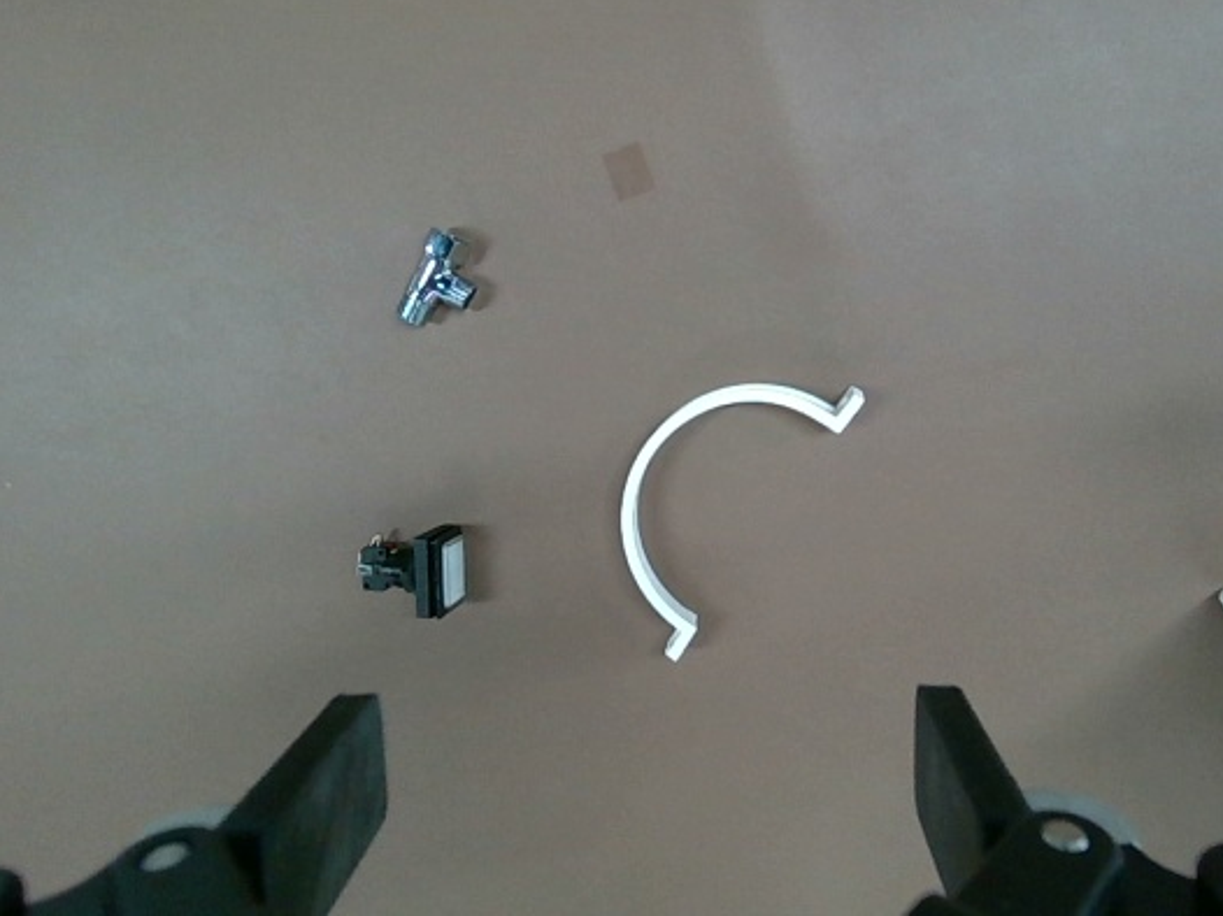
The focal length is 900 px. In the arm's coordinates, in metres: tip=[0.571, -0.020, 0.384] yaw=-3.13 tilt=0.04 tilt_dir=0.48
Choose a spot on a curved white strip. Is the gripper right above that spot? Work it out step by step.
Curved white strip: pixel (833, 417)
Where the gripper would land: (714, 405)
Error right in the image ~ 0.071 m
Error up in the image ~ -0.008 m
Image right, in the arm's axes = (cos(yaw), sin(yaw)) = (cos(-3.13), sin(-3.13)) = (-1.000, -0.012)
Image up, in the arm's axes = (-sin(yaw), cos(yaw)) = (0.012, -1.000)
Move = error right * image right + error up * image up = 0.071 * (-1.000, -0.012) + (-0.008) * (0.012, -1.000) = (-0.071, 0.007) m
New position = tip + move = (0.571, -0.020) + (-0.071, 0.007) = (0.500, -0.013) m
Length of the move = sqrt((-0.071)**2 + 0.007**2) = 0.071 m
Lined up (within 0.02 m)? 0.071 >= 0.02, so no
